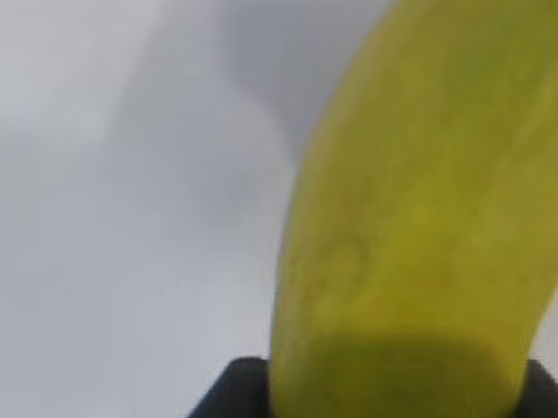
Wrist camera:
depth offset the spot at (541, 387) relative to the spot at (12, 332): -3.2 inches
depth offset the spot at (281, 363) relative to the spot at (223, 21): -2.6 inches
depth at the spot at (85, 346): 7.3 inches
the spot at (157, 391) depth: 7.3 inches
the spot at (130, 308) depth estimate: 7.2 inches
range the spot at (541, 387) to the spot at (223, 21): 3.7 inches
